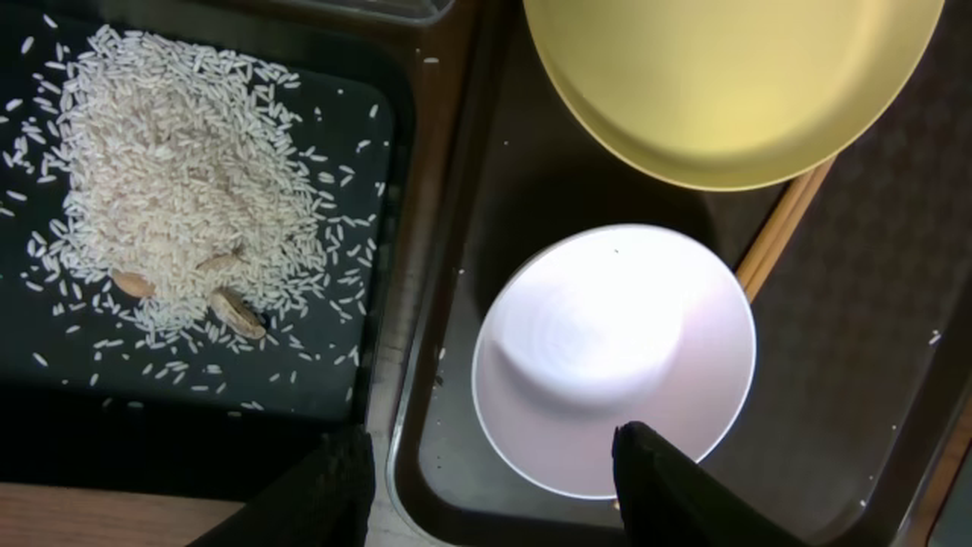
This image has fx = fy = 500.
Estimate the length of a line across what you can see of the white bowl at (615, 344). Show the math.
Physical size ≈ 11.9 cm
Opposite edges: (479, 415), (745, 301)
Apparent size = √((745 − 479)² + (415 − 301)²) = 289 px
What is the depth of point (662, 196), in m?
0.232
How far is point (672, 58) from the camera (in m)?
0.219
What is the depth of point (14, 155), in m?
0.195
